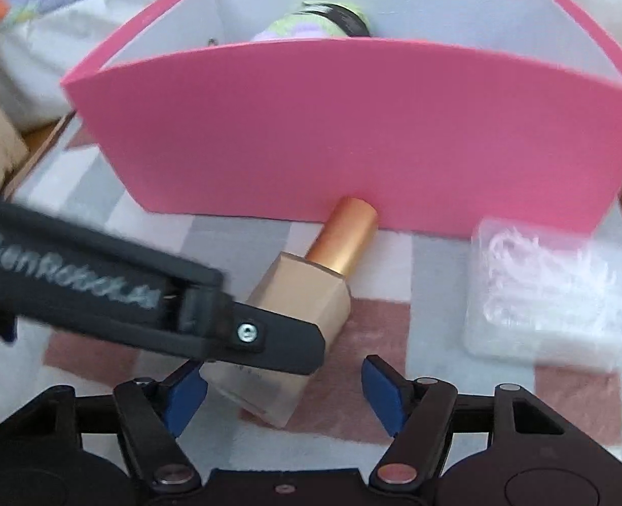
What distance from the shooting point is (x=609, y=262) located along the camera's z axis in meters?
0.150

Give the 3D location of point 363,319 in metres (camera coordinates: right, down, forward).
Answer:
(0.026, 0.032, 0.179)

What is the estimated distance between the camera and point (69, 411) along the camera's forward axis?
2.57 inches

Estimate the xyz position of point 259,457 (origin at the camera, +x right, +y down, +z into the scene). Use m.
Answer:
(-0.021, 0.088, 0.145)

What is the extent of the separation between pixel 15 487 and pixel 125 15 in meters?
0.437

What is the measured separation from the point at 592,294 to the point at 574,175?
0.056 meters

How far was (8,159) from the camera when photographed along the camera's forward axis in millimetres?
321

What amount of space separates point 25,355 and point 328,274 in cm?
20.2

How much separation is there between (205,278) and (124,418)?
0.036m

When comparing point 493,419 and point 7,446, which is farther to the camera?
point 493,419

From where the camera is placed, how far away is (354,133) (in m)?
0.159

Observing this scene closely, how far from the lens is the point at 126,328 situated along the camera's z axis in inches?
2.47

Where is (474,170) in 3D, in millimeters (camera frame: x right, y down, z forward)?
(75, -38, 159)

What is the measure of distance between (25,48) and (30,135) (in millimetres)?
121

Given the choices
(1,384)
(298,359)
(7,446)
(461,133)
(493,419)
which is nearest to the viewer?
(7,446)

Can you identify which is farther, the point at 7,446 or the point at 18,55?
the point at 18,55

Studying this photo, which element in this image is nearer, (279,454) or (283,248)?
(279,454)

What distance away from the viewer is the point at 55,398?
69 millimetres

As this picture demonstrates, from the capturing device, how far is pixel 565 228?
0.560 ft

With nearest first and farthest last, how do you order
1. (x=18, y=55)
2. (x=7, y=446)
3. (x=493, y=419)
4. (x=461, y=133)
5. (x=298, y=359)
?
(x=7, y=446), (x=493, y=419), (x=298, y=359), (x=461, y=133), (x=18, y=55)

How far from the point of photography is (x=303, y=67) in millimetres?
136

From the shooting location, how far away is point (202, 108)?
161 mm

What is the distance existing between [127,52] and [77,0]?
223mm
